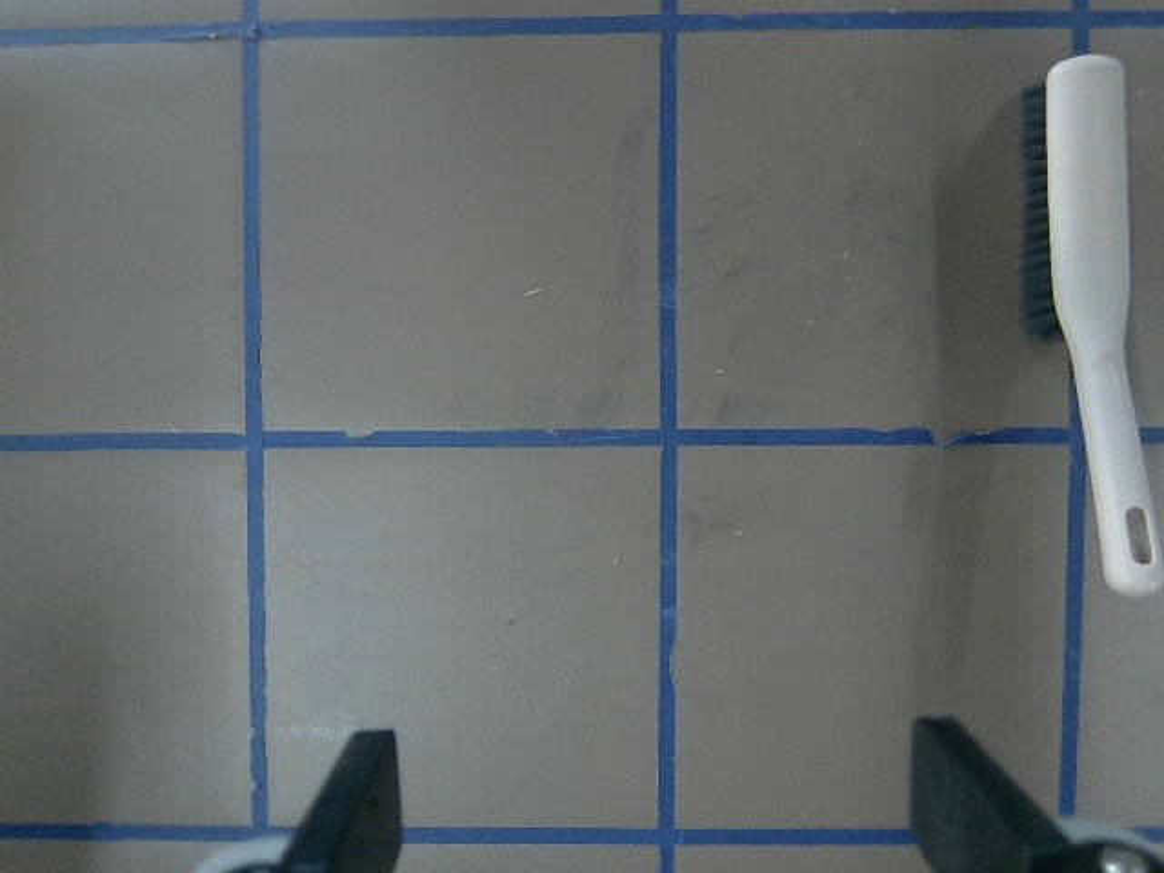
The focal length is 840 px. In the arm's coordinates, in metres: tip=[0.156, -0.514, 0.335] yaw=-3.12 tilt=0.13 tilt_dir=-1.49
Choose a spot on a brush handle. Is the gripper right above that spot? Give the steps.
Brush handle: at (1084, 86)
Spot straight below the gripper: (617, 551)
Gap right in the picture: about 0.243 m
Gap up in the picture: about 0.240 m
Picture right, in the arm's axes = (cos(yaw), sin(yaw)) = (cos(-3.12), sin(-3.12)) = (-1.000, -0.022)
Picture up, in the arm's axes = (-sin(yaw), cos(yaw)) = (0.022, -1.000)
Move = gap right * picture right + gap up * picture up = 0.243 * (-1.000, -0.022) + 0.240 * (0.022, -1.000) = (-0.238, -0.245) m
Target = tip + move = (0.156, -0.514) + (-0.238, -0.245) = (-0.082, -0.759) m
Distance to move = sqrt((-0.238)^2 + (-0.245)^2) = 0.342 m
Lined up (within 0.02 m)? 0.342 >= 0.02, so no
